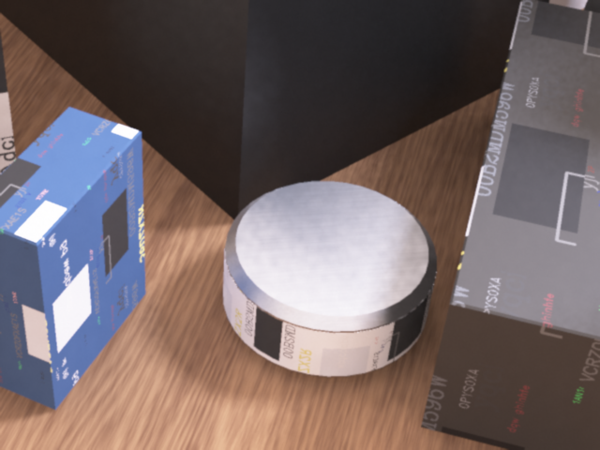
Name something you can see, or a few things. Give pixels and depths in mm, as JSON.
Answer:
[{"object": "box", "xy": [68, 252], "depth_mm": 403}]

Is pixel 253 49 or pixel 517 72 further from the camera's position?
pixel 517 72

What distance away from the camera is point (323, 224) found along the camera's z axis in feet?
1.550

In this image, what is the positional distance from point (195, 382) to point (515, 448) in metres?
0.124

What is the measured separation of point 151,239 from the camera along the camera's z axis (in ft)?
1.670

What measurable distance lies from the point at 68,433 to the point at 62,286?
0.061 m

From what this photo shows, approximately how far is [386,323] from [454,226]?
4.05 inches

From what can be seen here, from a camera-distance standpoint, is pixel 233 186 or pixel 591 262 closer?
pixel 591 262

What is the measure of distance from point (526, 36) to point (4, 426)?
10.94 inches

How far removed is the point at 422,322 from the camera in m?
0.465

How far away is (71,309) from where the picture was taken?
1.380ft

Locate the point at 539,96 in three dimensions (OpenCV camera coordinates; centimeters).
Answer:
(10.0, -5.4, 48.8)

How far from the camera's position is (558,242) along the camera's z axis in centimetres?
42.3

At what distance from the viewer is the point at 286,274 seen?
450mm

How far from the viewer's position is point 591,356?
1.300 ft

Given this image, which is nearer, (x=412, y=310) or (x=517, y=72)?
(x=412, y=310)

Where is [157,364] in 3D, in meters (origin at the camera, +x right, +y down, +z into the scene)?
(-0.056, 0.055, 0.458)

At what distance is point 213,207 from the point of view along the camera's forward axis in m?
0.527
